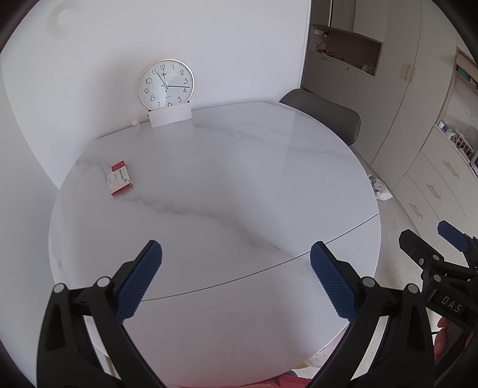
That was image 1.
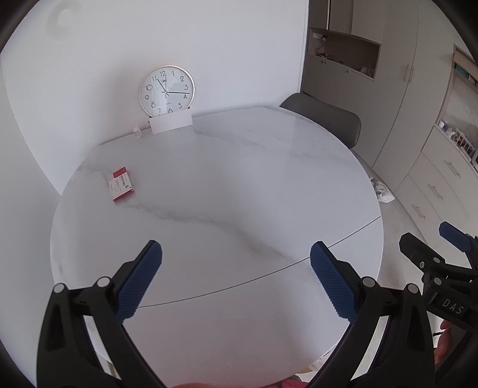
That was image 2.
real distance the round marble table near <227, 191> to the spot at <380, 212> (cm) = 49.9
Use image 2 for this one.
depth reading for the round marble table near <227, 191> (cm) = 52.1
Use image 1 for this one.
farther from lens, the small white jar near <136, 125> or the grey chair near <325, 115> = grey chair
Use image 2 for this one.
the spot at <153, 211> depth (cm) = 47.4
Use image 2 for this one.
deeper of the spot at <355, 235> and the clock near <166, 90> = clock near <166, 90>
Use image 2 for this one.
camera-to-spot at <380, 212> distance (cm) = 46.0
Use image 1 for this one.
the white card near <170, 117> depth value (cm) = 72.2
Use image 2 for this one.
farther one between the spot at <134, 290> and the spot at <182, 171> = spot at <182, 171>
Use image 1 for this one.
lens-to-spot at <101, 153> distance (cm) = 62.5
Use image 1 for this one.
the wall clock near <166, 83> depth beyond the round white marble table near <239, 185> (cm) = 12.2
